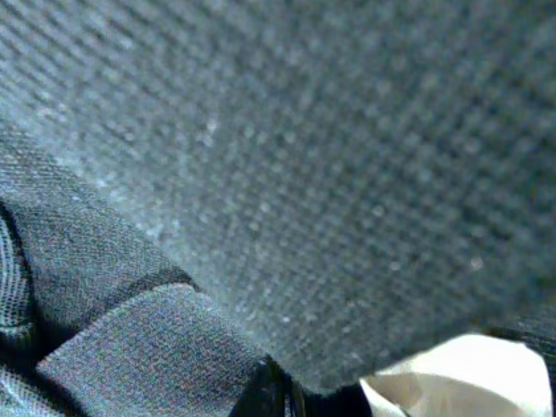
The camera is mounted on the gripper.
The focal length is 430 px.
**Question:** how far between the surface at (x=209, y=362) and the surface at (x=416, y=385)
Use inches. Round it. Answer in JSON.
**Answer:** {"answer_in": 2}

**Question:** Estimate the distance between the camera and the surface at (x=416, y=385). Use inches. Round it. Answer in JSON.
**Answer:** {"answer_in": 3}

**Question:** Depth reading at the surface at (x=555, y=310)? Use inches. Round it. Answer in JSON.
**Answer:** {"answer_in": 3}

**Question:** Distance of the surface at (x=216, y=355) from camera < 8 inches? Answer in JSON.
**Answer:** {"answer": true}

**Question:** Let me know the depth of the surface at (x=463, y=385). Use inches. Round it. Answer in JSON.
**Answer:** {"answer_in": 3}

**Question:** What's the range from the camera to the surface at (x=209, y=362)? Use inches. Round it. Answer in JSON.
**Answer:** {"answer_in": 4}

